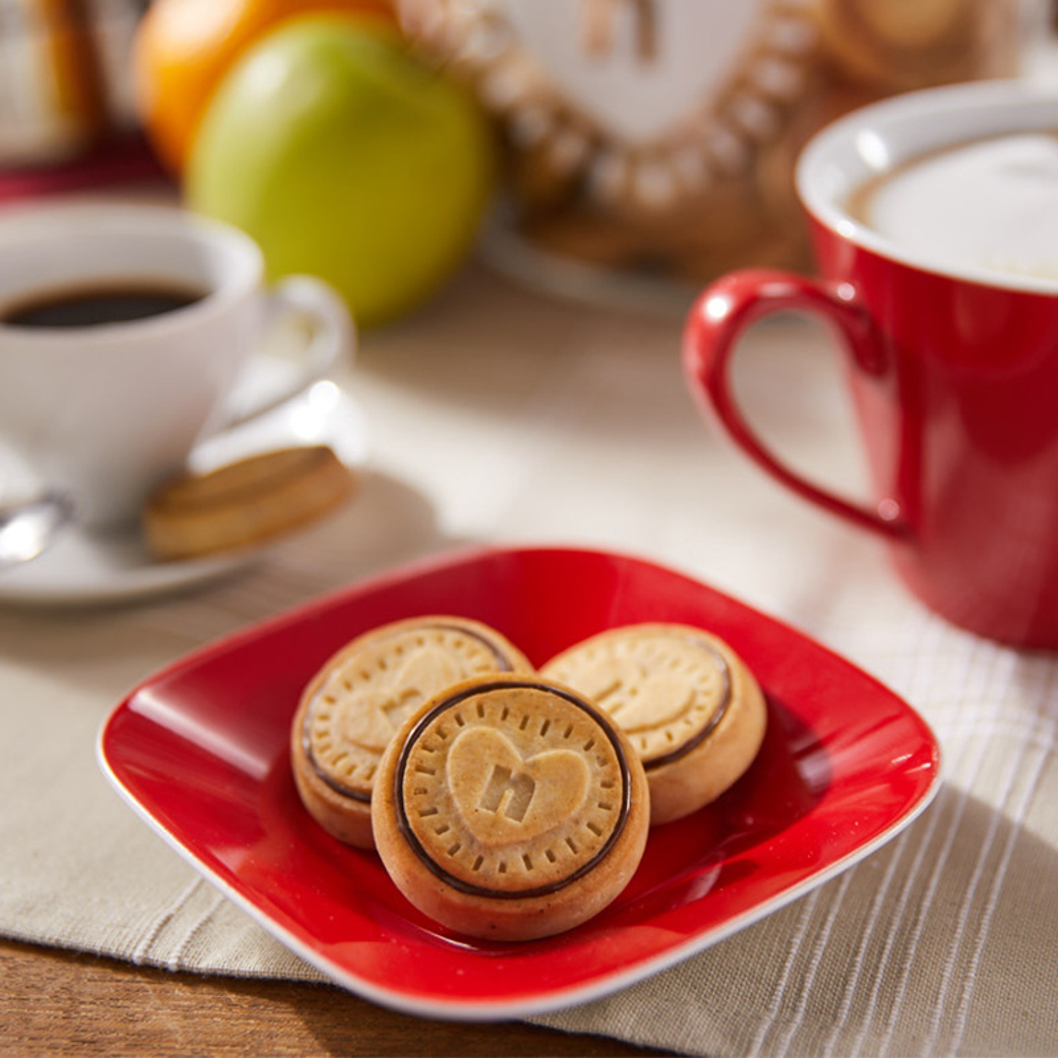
viewer distance to the mug handle near (720, 351) (centimetres) = 38.2
far object the round cookie near (509, 808) vs the green apple near (347, 163) = green apple
the point at (987, 58) distance to camera (centimetres) = 48.3
camera-to-point at (560, 776) distance (centimetres) = 30.7
depth reading for the point at (49, 402) (centimetres) = 41.1
